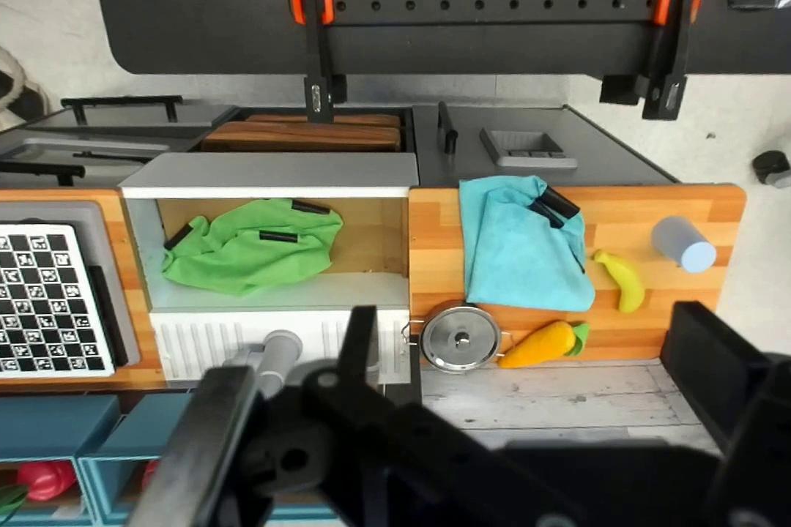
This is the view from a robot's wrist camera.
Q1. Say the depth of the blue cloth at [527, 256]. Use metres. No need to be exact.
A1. 0.63 metres.

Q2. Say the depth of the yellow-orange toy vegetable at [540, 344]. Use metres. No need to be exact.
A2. 0.69 metres.

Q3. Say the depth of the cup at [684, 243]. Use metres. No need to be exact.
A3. 0.57 metres.

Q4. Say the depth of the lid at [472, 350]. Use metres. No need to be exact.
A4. 0.69 metres.

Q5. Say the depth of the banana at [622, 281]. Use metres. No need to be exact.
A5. 0.63 metres.

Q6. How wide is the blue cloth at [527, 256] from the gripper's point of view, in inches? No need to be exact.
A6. 6 inches.

